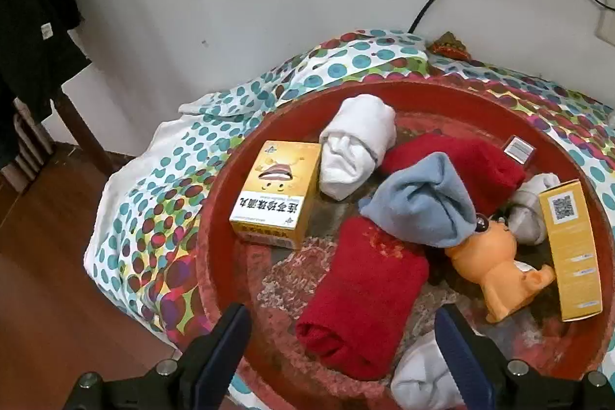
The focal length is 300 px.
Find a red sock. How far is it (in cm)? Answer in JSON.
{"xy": [353, 321], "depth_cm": 13.9}
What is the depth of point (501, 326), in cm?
17.6
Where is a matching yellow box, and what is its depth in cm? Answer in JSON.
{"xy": [272, 209], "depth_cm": 20.3}
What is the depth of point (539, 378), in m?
0.062
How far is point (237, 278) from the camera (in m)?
0.204
